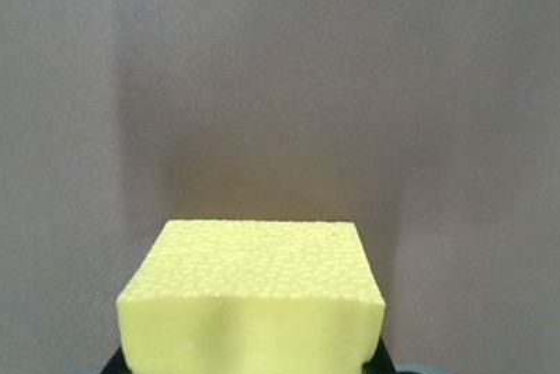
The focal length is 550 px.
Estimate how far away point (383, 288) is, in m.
0.184
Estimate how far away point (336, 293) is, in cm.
11.8
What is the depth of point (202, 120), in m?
0.172
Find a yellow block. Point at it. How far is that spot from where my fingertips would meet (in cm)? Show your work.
Where the fingertips would meet: at (256, 334), depth ≈ 16.4 cm
Yellow block: at (250, 319), depth ≈ 11.5 cm
Forward = object depth − fingertip depth = 11.5 − 16.4 = -4.9 cm
Right of the fingertips ≈ 0.2 cm
Down from the fingertips ≈ -2.1 cm
Straight-line distance = √(forward² + right² + down²) = √((-4.9)² + 0.2² + (-2.1)²) = 5.3 cm
